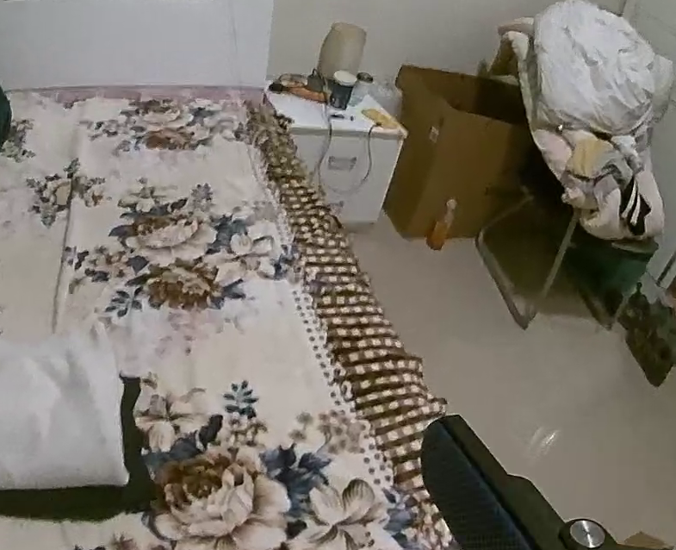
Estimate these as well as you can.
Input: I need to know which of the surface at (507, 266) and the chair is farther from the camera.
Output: the surface at (507, 266)
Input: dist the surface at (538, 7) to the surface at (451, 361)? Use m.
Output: 1.71 m
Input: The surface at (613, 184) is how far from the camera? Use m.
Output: 1.66 m
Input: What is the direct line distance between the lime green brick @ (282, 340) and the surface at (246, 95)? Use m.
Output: no lime green brick in view
